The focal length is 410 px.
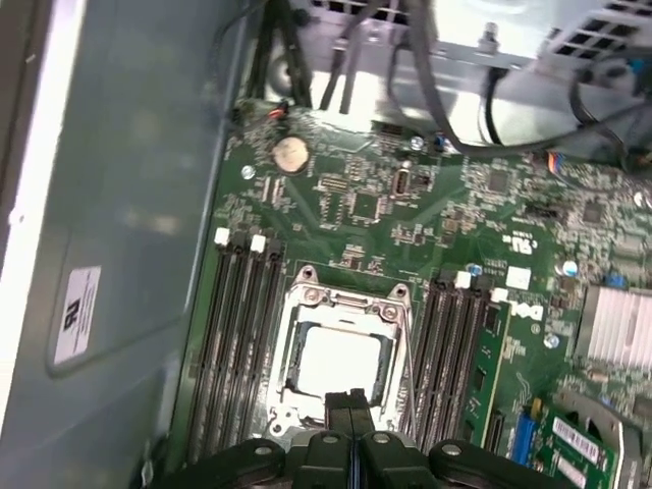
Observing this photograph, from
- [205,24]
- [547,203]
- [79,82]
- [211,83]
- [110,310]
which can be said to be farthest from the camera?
[547,203]

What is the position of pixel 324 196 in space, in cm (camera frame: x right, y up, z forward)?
(0.0, 3.1, 23.9)

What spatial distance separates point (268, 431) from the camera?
0.239m

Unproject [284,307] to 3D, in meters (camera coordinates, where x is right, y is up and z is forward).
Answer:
(-0.023, -0.034, 0.238)

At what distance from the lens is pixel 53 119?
90 mm

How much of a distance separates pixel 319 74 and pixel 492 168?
0.121 metres

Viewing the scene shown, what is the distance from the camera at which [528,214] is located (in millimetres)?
237

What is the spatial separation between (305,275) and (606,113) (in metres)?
0.213

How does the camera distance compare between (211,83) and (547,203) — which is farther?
(547,203)

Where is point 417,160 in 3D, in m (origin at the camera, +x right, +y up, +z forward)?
(0.055, 0.052, 0.238)

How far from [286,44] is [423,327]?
190mm

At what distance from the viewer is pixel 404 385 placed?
23.6cm

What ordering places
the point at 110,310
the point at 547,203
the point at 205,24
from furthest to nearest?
the point at 547,203
the point at 205,24
the point at 110,310

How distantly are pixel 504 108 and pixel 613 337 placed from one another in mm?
148

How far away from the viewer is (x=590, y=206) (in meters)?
0.235

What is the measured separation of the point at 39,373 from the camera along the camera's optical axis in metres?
0.116

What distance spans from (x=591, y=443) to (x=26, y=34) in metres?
0.248

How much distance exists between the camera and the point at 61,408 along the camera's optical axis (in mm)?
132

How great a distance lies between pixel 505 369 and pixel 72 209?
0.232 meters

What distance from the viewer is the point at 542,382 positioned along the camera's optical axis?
23.6cm

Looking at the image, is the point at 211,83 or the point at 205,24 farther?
the point at 211,83

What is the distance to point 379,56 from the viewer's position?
0.252 m

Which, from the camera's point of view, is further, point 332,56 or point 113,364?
point 332,56
